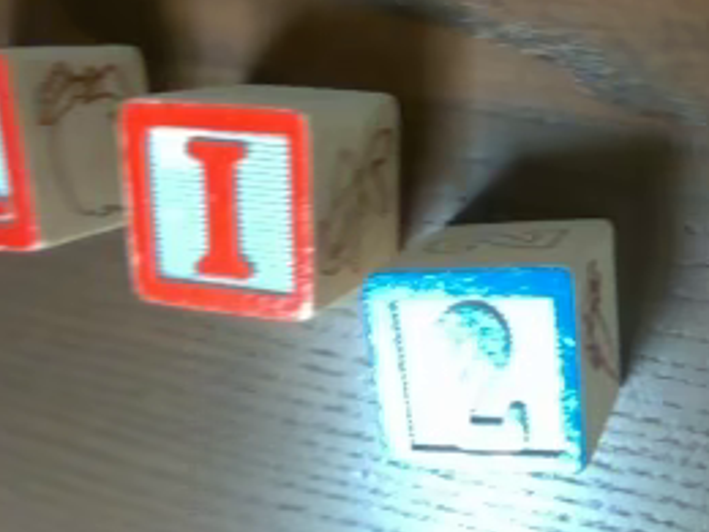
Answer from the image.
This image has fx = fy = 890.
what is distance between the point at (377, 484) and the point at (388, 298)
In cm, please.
5.9 cm
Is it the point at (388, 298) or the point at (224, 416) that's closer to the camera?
The point at (388, 298)
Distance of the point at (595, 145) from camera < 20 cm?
Yes
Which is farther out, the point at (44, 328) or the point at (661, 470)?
The point at (44, 328)
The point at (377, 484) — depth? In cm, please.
16.7 cm
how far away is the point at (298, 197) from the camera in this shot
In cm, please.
12.4 cm
